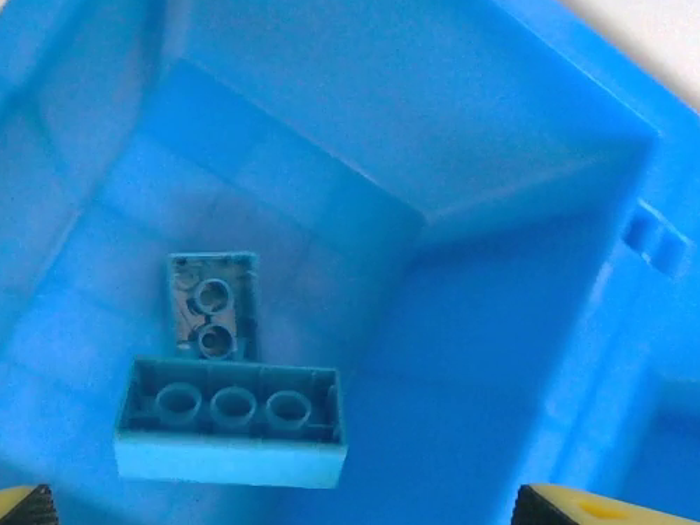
Is the light blue lego @ (198, 420) beyond a 140 millimetres straight-line reach from the fingertips of the gripper? (Y/N)
Answer:
N
To line up with the blue tray @ (465, 193), does the gripper go right or left?
Answer:
right
For reaching the light blue lego @ (198, 420), does the blue tray @ (465, 193) go up or down in the picture?
Answer:
down
